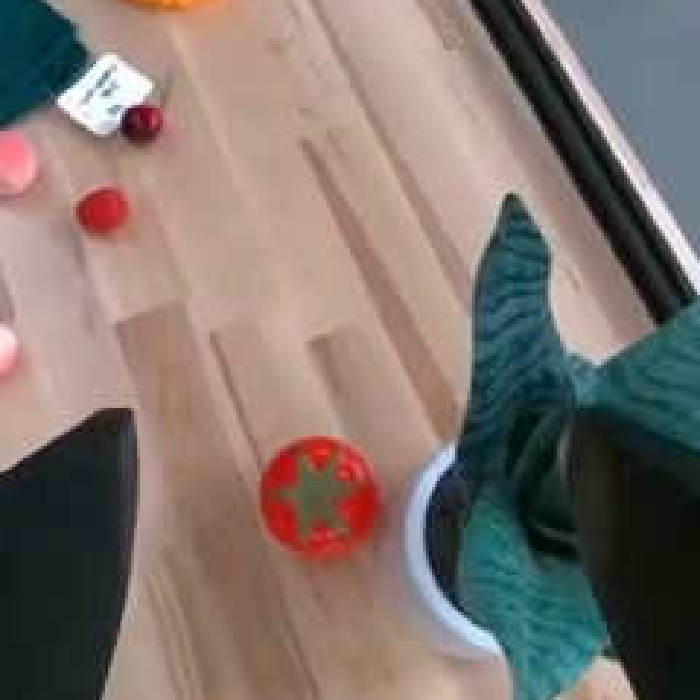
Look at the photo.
Prompt: Scanning the image from left to right, is the tomato located at (319, 497) passed before the red cherry located at (103, 205)?
A: no
B: yes
Response: A: no

Prompt: Should the operator aim the camera further right or left to frame the red cherry located at (103, 205) in the middle?
A: left
B: right
Response: A: left

Prompt: Which direction of camera yaw, right or left, would take the small white tag located at (112, 88) farther from the middle of the image?
A: right
B: left
Response: A: right

Prompt: To slide the tomato located at (319, 497) away from the small white tag located at (112, 88), which way should I push it, left or right, from the camera's view?
A: right
B: left
Response: A: right

